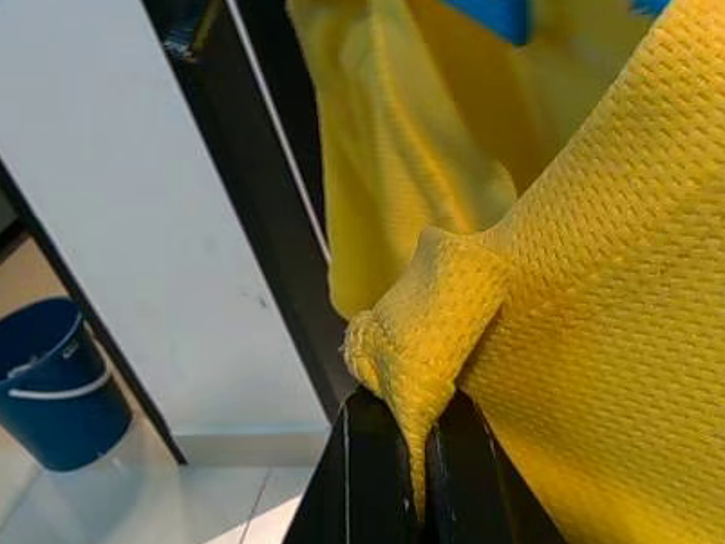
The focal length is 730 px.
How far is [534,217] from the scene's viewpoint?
84 millimetres

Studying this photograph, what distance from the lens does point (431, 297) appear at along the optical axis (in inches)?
3.29

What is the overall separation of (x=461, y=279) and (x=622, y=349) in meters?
0.023

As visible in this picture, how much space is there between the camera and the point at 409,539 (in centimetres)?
7.1

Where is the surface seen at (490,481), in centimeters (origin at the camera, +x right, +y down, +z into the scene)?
(1.3, 2.2, 7.5)

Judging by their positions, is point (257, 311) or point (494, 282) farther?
point (257, 311)

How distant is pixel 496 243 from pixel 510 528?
1.24 inches

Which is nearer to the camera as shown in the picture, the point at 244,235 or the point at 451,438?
the point at 451,438

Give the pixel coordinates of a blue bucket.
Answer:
(49,384)

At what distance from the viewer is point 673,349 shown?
0.276ft

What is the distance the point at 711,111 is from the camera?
2.90 inches

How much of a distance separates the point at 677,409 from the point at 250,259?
0.911 metres

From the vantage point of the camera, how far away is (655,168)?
7.7 centimetres

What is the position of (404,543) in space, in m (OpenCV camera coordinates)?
(0.004, 0.026, 0.070)

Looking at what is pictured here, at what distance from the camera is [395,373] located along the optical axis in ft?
0.275

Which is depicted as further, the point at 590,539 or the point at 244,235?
the point at 244,235

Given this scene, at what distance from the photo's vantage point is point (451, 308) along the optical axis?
0.083 m

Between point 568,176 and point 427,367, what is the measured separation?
0.087 feet
